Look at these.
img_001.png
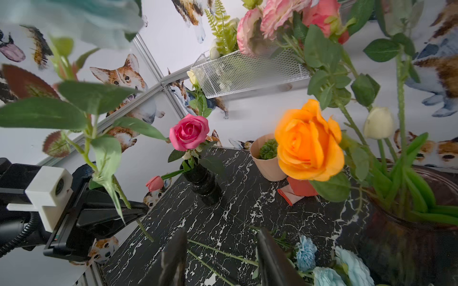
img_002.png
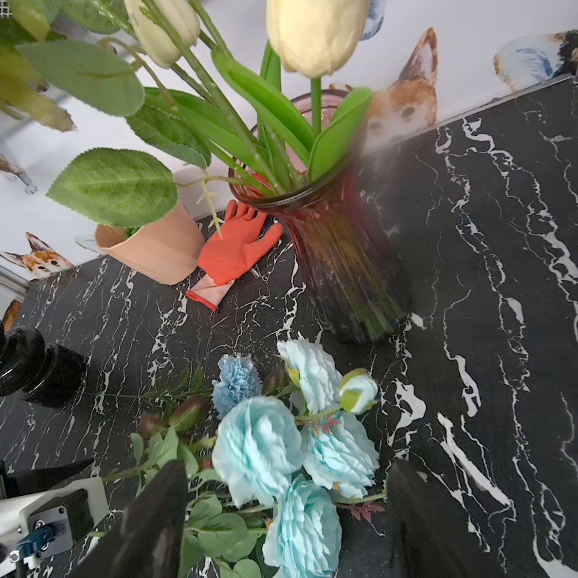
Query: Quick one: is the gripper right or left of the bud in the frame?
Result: right
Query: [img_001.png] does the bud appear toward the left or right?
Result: right
